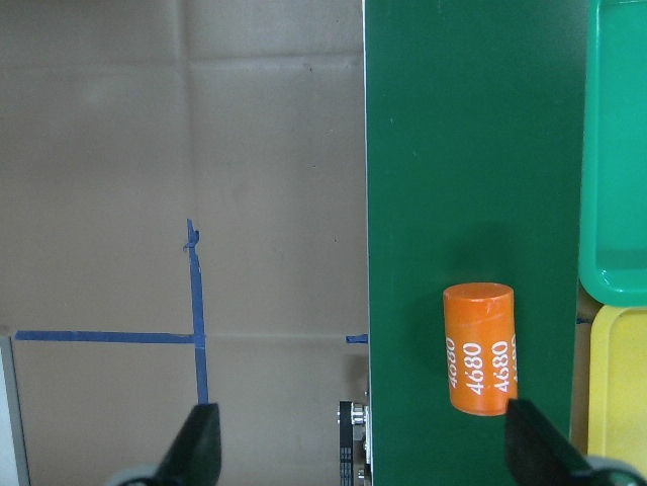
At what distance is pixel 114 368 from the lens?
0.452m

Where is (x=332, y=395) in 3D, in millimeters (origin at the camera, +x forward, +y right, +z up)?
(436, 2, -145)

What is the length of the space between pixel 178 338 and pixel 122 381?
7.4cm

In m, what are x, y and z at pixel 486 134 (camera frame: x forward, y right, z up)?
(0.321, 0.108, 0.073)

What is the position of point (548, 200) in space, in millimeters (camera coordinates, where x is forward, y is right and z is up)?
(324, 152, 27)

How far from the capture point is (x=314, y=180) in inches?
16.09

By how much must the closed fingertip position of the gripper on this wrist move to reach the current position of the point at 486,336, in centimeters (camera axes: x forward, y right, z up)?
(14.2, 9.1, -0.3)

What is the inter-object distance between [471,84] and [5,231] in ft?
1.429

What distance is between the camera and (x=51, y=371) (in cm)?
45.9

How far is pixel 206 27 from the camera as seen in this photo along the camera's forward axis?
398 millimetres

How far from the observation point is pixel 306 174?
16.08 inches

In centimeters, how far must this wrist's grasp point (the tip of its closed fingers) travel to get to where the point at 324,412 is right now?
29.8

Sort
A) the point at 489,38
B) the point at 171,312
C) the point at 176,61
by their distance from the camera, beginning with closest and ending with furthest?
1. the point at 489,38
2. the point at 176,61
3. the point at 171,312

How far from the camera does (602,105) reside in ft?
1.240

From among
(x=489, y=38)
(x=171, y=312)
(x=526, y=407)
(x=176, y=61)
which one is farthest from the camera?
(x=171, y=312)

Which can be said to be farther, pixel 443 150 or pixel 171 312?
pixel 171 312

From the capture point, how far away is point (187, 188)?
1.379 ft

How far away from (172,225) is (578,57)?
0.348 metres

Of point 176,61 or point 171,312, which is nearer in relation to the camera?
point 176,61

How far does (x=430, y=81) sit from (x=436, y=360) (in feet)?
0.656

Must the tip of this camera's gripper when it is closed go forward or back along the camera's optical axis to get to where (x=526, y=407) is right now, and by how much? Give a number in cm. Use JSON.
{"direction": "back", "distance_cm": 2.3}

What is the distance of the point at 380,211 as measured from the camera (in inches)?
13.16

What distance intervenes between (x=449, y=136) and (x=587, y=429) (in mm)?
289

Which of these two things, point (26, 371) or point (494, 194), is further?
point (26, 371)

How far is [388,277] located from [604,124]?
0.222 metres

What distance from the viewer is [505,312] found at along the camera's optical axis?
1.002ft

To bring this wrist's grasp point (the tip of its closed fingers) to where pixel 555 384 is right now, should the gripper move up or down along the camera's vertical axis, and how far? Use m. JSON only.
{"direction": "down", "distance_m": 0.046}
